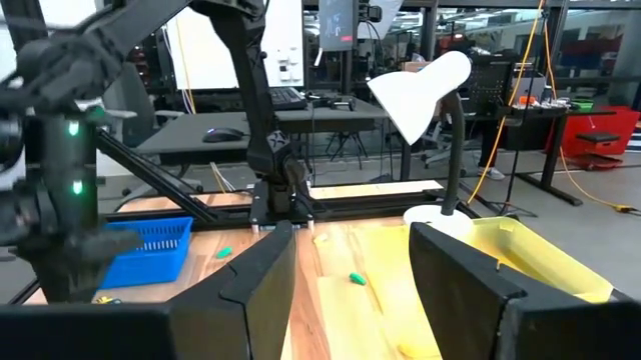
Prompt: Tell me how much more distant the spot at pixel [497, 164] is than the spot at pixel [111, 102]. Reply in plain English.
Response: In this image, the spot at pixel [497, 164] is behind the spot at pixel [111, 102] by roughly 1.03 m.

Prompt: Tell me how much more distant the spot at pixel [408, 198] is than the spot at pixel [156, 285]. Reply in plain English.
Response: In this image, the spot at pixel [408, 198] is behind the spot at pixel [156, 285] by roughly 0.26 m.

Prompt: Tell me how much more distant the spot at pixel [592, 107] is than the spot at pixel [149, 18]. Reply in plain English.
Response: In this image, the spot at pixel [592, 107] is behind the spot at pixel [149, 18] by roughly 2.25 m.

Prompt: how far between the spot at pixel [111, 102] and the spot at pixel [156, 285]
Reply in plain English.
Response: The straight-line distance between the spot at pixel [111, 102] and the spot at pixel [156, 285] is 2.39 m.

